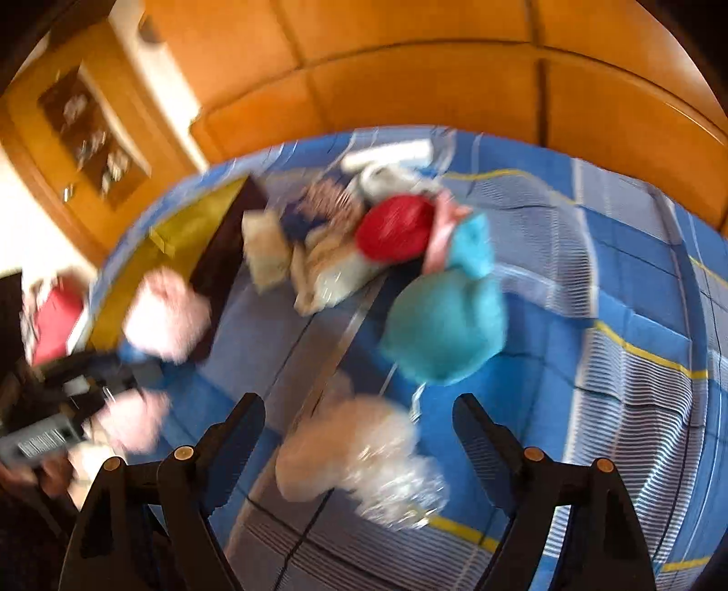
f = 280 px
lens-to-teal plush toy distance - 12 cm
